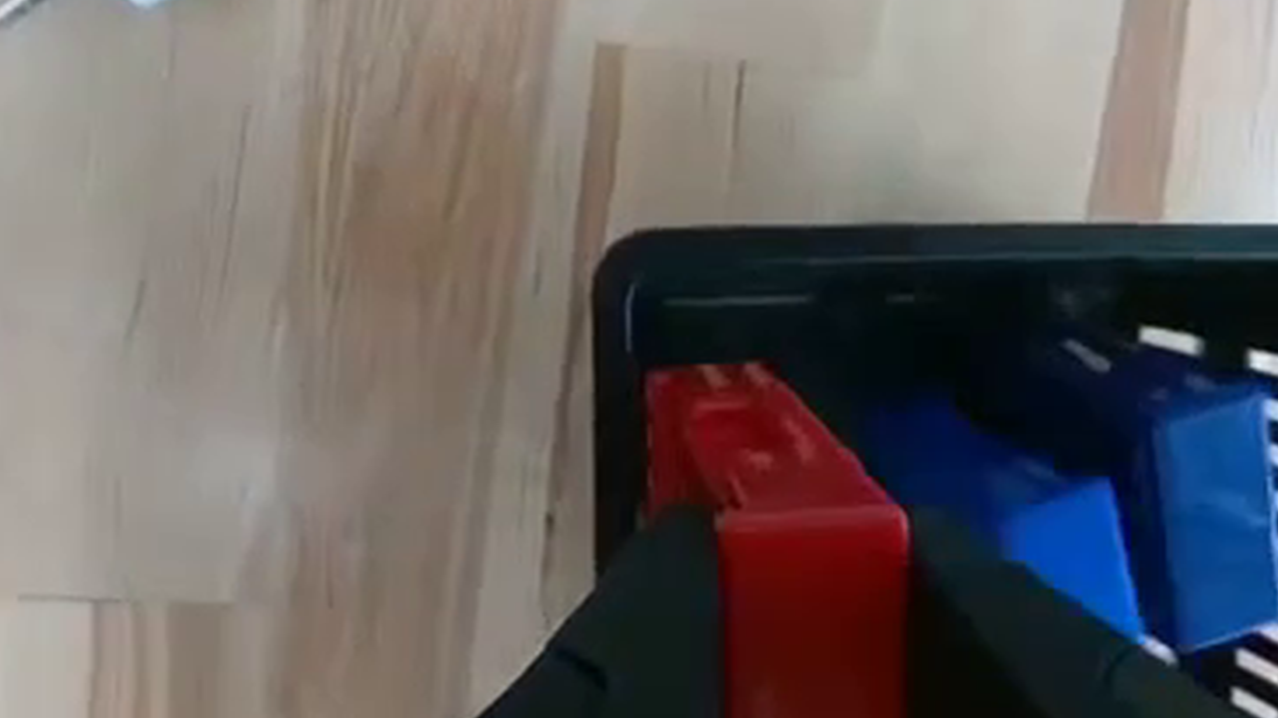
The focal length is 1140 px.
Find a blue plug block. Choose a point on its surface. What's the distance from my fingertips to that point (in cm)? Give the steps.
Where the fingertips would meet: at (822, 543), depth: about 10.9 cm
Blue plug block: at (950, 471), depth: about 15.1 cm
Forward = object depth - fingertip depth = 15.1 - 10.9 = 4.2 cm
Right of the fingertips: about 2.1 cm
Down from the fingertips: about -0.2 cm
Straight-line distance = sqrt(forward^2 + right^2 + down^2) = sqrt(4.2^2 + 2.1^2 + (-0.2)^2) = 4.7 cm
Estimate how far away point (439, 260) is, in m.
0.181
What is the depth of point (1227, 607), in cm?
14.9
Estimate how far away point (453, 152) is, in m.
0.179
